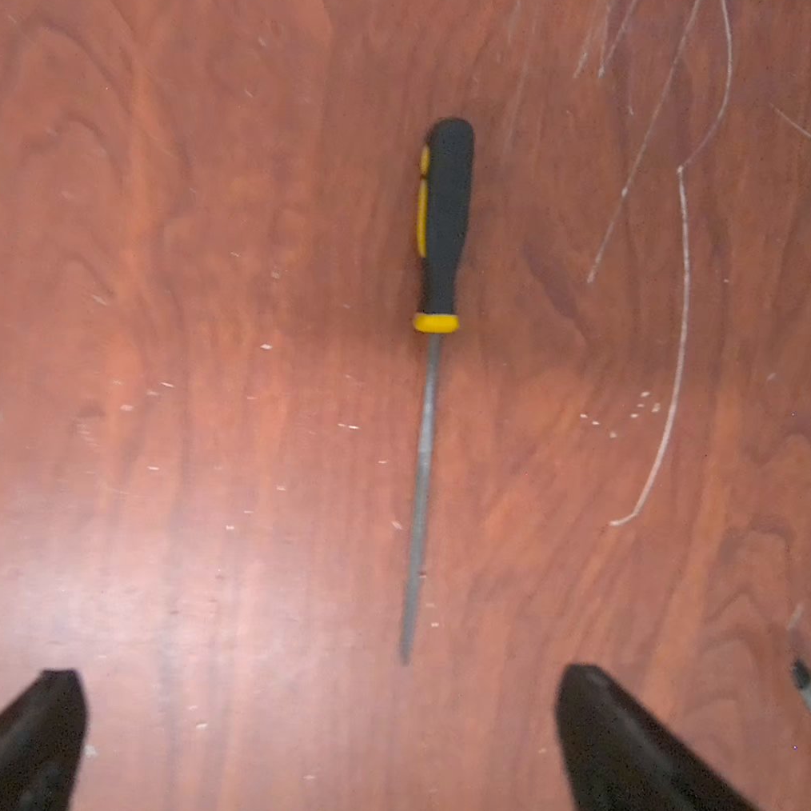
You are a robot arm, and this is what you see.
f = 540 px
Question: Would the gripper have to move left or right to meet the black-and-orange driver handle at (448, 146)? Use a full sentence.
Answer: Relative to my fingers, the black-and-orange driver handle at (448, 146) is on my right.

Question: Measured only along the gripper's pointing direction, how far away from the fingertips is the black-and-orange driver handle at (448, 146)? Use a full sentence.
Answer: Depth-wise, along the approach, the black-and-orange driver handle at (448, 146) lies in front of the fingers by 0.110 m.

